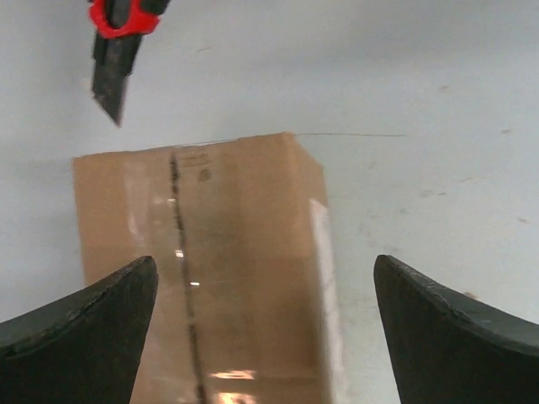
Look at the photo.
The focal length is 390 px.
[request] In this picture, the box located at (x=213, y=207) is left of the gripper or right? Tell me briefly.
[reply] Easy: left.
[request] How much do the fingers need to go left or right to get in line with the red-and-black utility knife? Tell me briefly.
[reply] 5.4 cm to the left, approximately.
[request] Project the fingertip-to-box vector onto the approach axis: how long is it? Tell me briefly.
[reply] 2.2 cm ahead.
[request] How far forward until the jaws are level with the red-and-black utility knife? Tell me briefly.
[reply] 7.6 cm.
